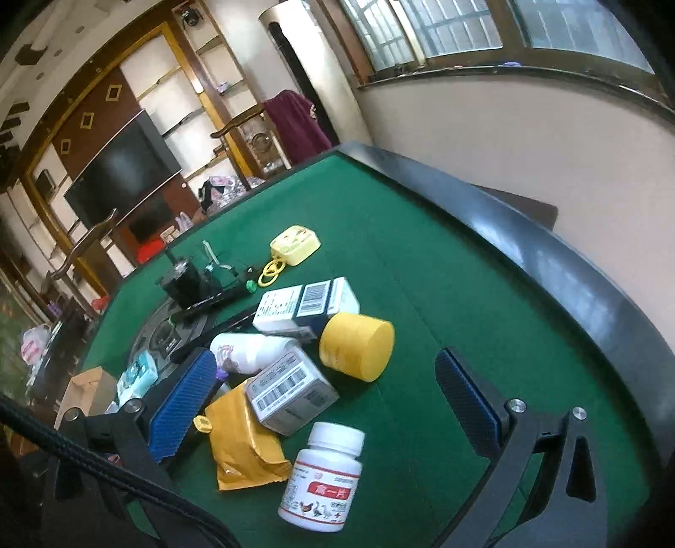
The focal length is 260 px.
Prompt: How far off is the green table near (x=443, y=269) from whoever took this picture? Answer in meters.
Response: It's 0.203 m away.

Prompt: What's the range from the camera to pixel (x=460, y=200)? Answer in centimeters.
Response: I'd say 25.1 cm.

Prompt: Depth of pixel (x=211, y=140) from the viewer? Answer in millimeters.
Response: Maybe 1779 mm.

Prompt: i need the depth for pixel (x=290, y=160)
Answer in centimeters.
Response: The depth is 116.0 cm.

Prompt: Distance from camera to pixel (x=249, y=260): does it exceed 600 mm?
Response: No.

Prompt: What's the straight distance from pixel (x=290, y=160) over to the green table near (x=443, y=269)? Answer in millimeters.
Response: I get 1140 mm.

